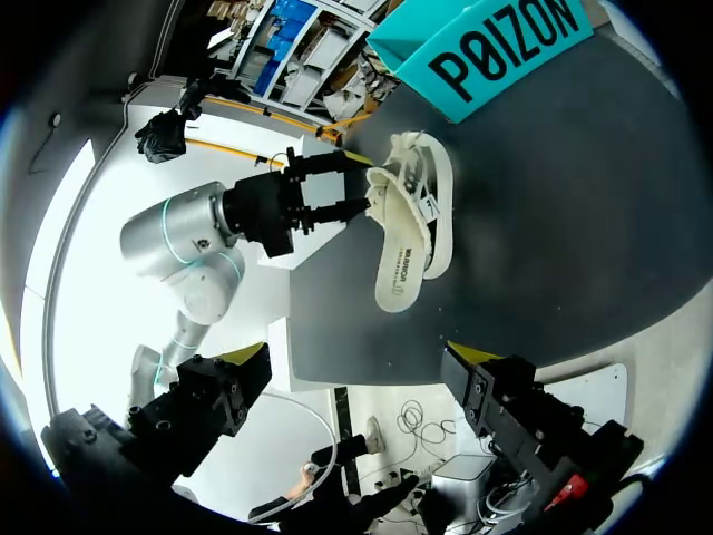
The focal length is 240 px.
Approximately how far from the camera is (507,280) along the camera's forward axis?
25.4 centimetres

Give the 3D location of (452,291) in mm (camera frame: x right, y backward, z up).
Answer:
(137, -320, -38)

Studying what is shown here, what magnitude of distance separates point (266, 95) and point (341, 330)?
2381 mm

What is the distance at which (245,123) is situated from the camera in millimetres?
1764

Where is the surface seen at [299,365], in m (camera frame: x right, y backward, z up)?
(-0.199, -0.724, -0.336)

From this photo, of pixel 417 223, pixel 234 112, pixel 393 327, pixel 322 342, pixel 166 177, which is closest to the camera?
pixel 417 223

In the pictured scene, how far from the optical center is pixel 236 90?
142.5cm

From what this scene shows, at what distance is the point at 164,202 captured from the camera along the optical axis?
23.1 cm

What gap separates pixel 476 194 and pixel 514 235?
0.089 meters

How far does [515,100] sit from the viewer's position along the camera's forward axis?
240mm

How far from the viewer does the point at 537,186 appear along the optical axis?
22.4 centimetres

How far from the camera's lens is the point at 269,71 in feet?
5.070

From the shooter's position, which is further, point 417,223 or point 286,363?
point 286,363

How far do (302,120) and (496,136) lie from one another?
2419 mm

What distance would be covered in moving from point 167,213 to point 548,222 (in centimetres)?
47.3

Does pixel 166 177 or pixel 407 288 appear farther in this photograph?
pixel 166 177

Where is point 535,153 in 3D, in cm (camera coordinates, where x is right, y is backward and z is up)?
(23.9, -22.4, 15.1)

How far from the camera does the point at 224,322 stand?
1.400m

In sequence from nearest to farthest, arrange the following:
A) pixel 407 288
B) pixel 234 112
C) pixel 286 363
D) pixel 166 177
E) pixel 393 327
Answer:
pixel 407 288 < pixel 393 327 < pixel 286 363 < pixel 166 177 < pixel 234 112

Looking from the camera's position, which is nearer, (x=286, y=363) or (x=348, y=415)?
(x=286, y=363)

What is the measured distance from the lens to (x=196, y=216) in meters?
0.228

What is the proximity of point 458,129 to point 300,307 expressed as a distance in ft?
2.229

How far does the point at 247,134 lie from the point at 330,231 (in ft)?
6.253
